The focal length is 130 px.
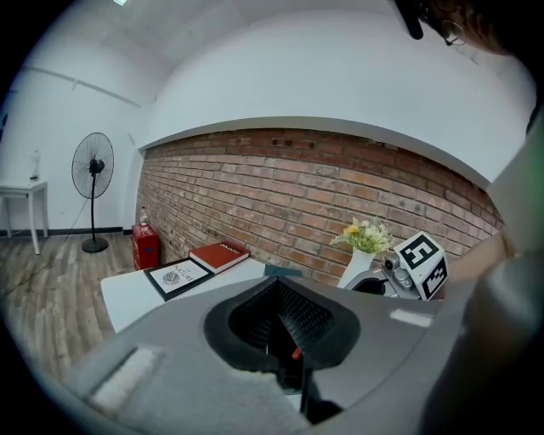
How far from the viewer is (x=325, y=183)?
537 mm

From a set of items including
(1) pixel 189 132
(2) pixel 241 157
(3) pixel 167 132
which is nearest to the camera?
(2) pixel 241 157

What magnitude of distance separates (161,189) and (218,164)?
0.911m

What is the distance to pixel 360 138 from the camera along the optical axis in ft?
1.538

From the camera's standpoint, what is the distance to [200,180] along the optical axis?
0.835 meters

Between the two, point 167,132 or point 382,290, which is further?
point 167,132

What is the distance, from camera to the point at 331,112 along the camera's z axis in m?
0.386

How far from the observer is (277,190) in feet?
2.028

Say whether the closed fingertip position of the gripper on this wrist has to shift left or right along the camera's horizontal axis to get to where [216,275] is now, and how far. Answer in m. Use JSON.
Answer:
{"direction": "left", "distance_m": 0.225}

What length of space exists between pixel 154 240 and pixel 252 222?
1085 millimetres

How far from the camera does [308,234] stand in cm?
56.2

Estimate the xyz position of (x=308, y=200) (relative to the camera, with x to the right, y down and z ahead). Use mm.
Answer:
(158, -66, 565)

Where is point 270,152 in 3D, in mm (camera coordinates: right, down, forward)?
(-13, -327, 633)

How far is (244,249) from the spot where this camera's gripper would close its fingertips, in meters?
0.599

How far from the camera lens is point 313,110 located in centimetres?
41.1

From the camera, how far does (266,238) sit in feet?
2.090

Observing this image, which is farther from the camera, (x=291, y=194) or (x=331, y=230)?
(x=291, y=194)

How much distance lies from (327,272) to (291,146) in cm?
62.3

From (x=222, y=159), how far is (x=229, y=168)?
10.0 centimetres

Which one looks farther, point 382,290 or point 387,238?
point 387,238

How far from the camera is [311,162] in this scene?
21.98 inches

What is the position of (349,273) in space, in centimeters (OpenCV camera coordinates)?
(26.2, 20.1, 37.9)

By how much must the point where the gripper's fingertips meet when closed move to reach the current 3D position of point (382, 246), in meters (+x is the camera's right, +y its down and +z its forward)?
(0.339, 0.048, 0.217)

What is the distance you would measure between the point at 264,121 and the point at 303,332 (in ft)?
2.286

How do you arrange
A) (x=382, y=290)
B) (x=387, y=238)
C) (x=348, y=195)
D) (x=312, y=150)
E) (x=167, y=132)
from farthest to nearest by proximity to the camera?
(x=167, y=132) > (x=312, y=150) > (x=348, y=195) > (x=387, y=238) > (x=382, y=290)

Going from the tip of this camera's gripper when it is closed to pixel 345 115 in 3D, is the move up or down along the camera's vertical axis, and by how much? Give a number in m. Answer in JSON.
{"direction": "up", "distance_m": 0.419}

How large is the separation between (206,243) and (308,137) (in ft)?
2.885
